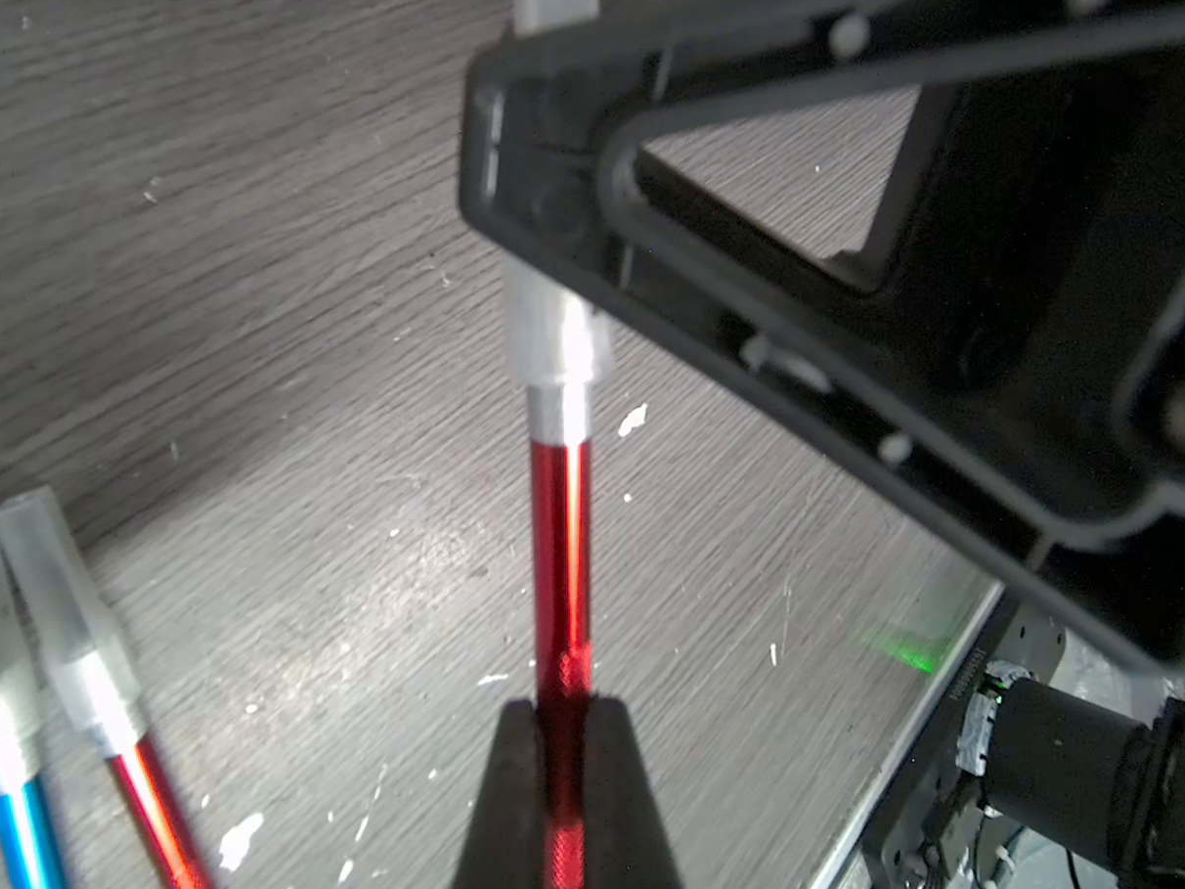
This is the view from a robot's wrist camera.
In a right-to-left scan of the image, is the whitish translucent cap at (x=79, y=641) met after or before the midpoint?
Answer: after
Turning the photo upside down by spinning it 180 degrees, on which side would the whitish translucent cap at (x=79, y=641) appear, right or left?
Answer: right
